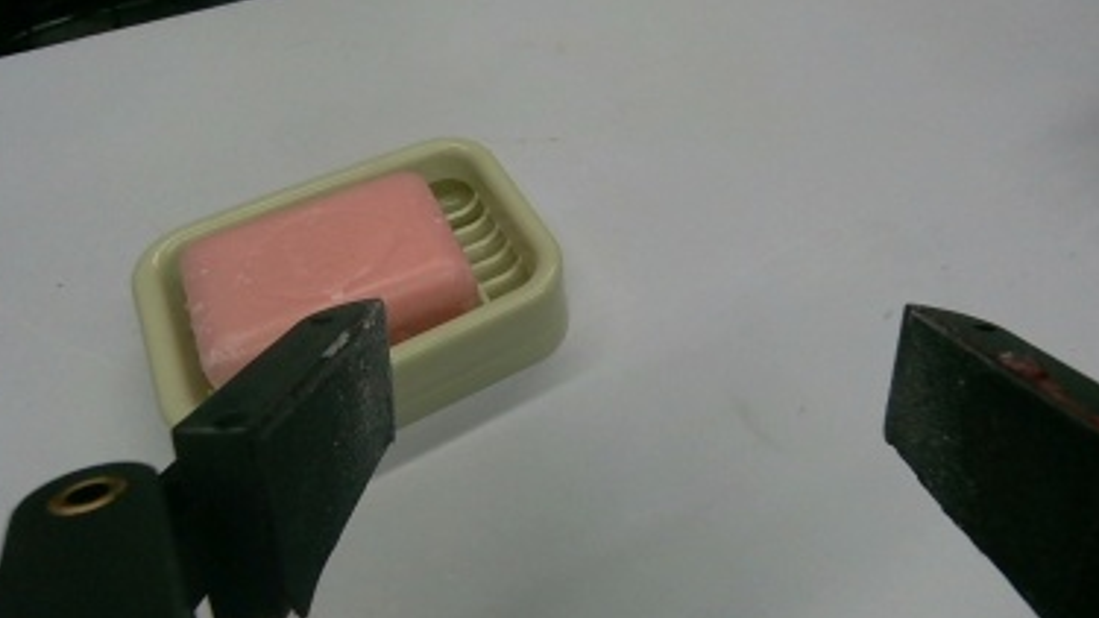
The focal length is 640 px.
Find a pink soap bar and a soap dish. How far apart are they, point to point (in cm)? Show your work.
Pink soap bar: pixel (356, 247), depth ≈ 18.6 cm
Soap dish: pixel (505, 335), depth ≈ 19.6 cm
Difference in the image plane ≈ 5.0 cm
Depth difference = 19.6 − 18.6 = 1.0 cm
Distance = √(difference in the image plane² + depth difference²) = √(5.0² + 1.0²) = 5.1 cm
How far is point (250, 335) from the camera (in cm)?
16.9
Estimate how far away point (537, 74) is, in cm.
30.8
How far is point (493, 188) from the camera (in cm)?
22.1
